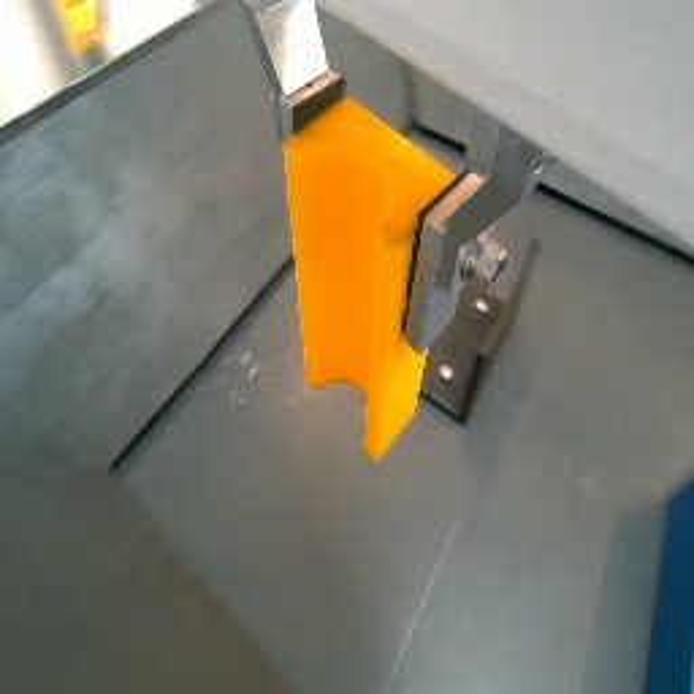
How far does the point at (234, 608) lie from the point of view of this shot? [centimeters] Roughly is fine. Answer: 31 centimeters
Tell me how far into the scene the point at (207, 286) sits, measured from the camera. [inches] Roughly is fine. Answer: 16 inches
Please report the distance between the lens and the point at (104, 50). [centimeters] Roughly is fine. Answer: 42 centimeters
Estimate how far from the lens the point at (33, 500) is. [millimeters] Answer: 283 millimeters
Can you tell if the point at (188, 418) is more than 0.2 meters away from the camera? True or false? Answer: True
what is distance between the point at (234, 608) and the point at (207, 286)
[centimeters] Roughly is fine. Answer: 22 centimeters
